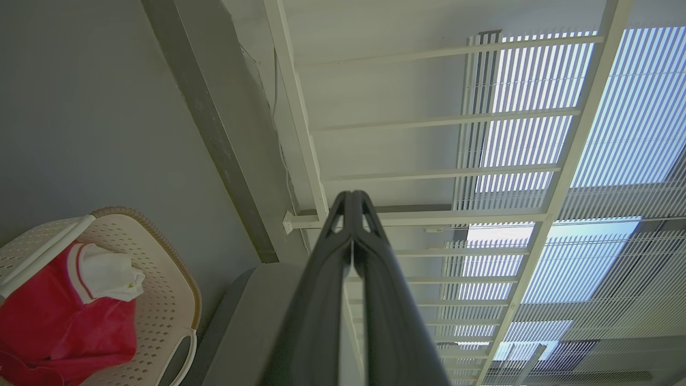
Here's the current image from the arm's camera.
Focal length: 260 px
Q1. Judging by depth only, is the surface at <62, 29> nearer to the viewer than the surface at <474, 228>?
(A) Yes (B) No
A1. A

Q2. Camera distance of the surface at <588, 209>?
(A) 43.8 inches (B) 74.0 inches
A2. A

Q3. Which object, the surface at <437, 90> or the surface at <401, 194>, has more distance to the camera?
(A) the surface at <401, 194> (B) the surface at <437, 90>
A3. A

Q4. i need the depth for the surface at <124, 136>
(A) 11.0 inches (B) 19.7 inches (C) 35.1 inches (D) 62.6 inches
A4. B

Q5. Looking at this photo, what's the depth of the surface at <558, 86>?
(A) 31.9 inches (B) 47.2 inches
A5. A

